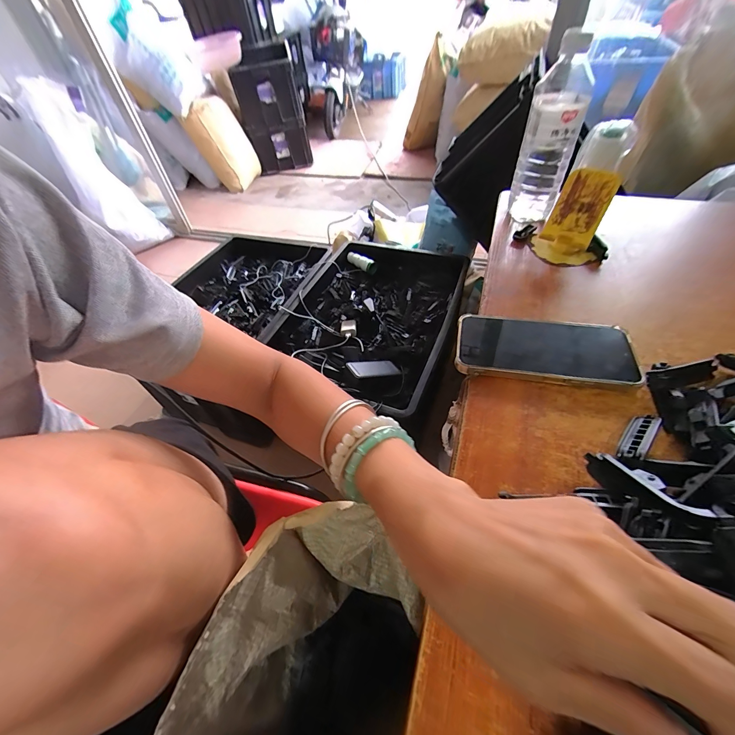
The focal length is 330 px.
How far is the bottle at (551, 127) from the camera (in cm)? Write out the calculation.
Opposite edges: (584, 31), (518, 226)
Actual size across the view ≈ 29.5 cm
Apparent size = √((584 - 518)² + (226 - 31)²) = 206 px
Distance = focal length · actual size / apparent size = 330 · 29.5 / 206 = 47.3 cm
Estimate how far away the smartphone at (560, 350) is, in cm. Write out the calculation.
Opposite edges: (456, 345), (637, 360)
Actual size across the view ≈ 19.0 cm
Apparent size = √((637 - 456)² + (360 - 345)²) = 182 px
Distance = focal length · actual size / apparent size = 330 · 19.0 / 182 = 34.5 cm
